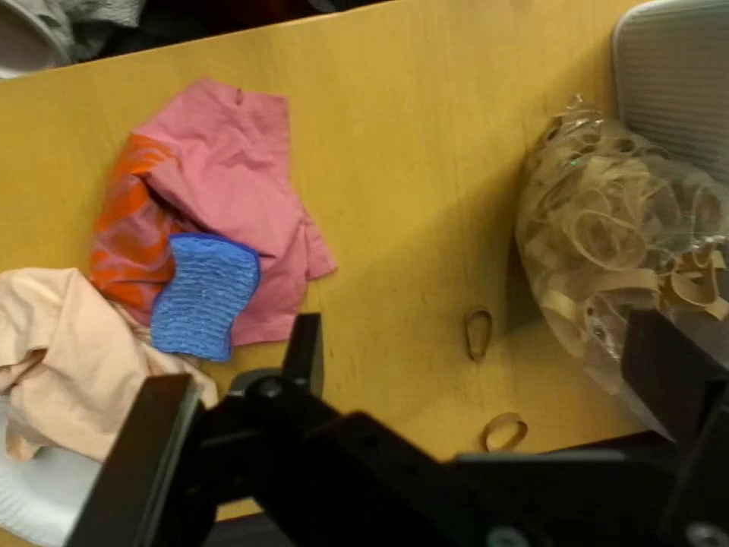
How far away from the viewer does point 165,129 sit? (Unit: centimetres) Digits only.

44.0

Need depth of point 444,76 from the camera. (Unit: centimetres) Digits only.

46.5

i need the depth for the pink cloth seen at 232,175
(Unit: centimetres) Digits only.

44.6

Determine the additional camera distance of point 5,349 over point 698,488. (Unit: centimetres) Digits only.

36.9

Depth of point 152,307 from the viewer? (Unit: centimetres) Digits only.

44.8

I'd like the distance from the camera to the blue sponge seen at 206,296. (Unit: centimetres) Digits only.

42.5

